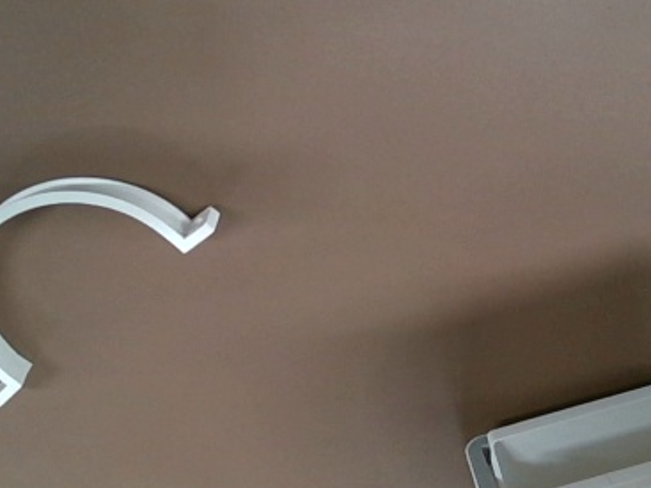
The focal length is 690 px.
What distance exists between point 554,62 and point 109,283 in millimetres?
309

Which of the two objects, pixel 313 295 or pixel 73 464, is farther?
pixel 73 464

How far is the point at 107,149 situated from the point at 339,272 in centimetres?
16.3

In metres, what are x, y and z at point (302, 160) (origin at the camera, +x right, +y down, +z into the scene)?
(-0.014, -0.051, 0.421)

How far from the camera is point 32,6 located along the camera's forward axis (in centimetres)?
37.4

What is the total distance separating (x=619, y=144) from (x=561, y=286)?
10.5 centimetres

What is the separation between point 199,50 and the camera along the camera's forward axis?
0.389m

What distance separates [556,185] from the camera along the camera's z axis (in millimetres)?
439

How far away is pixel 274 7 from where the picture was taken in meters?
0.382

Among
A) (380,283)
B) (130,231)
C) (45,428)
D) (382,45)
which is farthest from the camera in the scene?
(45,428)

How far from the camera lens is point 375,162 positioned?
42.5 centimetres

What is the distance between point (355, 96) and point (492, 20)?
0.089 m

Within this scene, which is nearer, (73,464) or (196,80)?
(196,80)

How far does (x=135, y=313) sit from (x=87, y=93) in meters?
0.146

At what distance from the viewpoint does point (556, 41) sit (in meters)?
0.400

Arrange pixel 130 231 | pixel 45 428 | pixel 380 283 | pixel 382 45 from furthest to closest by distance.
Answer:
pixel 45 428 > pixel 380 283 > pixel 130 231 > pixel 382 45

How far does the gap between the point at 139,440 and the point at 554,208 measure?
338 mm

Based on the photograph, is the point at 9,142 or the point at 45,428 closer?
the point at 9,142

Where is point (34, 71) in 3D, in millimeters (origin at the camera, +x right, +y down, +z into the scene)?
(-161, -95, 389)

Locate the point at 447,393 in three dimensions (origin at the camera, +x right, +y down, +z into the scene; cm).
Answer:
(9.1, 11.1, 50.6)

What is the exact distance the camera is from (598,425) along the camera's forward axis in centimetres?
50.6

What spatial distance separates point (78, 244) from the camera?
1.428 ft

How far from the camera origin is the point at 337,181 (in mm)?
428
